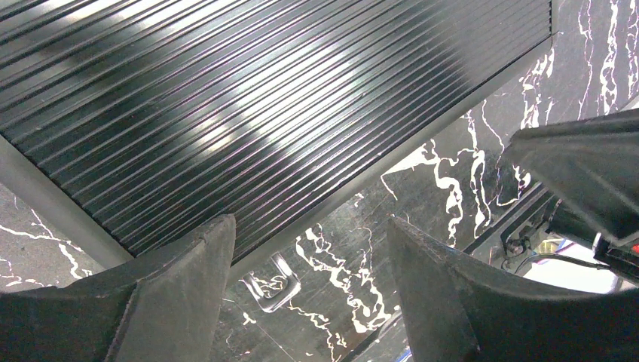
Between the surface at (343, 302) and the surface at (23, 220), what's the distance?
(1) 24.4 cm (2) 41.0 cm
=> (1) 24.4 cm
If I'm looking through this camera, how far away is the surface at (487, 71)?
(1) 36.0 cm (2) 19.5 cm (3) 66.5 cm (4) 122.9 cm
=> (2) 19.5 cm
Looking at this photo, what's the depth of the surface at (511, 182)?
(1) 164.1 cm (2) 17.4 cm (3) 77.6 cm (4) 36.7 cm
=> (4) 36.7 cm
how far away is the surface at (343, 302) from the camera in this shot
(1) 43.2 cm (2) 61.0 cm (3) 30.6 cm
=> (3) 30.6 cm
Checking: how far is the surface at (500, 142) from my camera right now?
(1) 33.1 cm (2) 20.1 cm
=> (1) 33.1 cm
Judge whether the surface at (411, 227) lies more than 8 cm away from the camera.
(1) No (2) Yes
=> (2) Yes
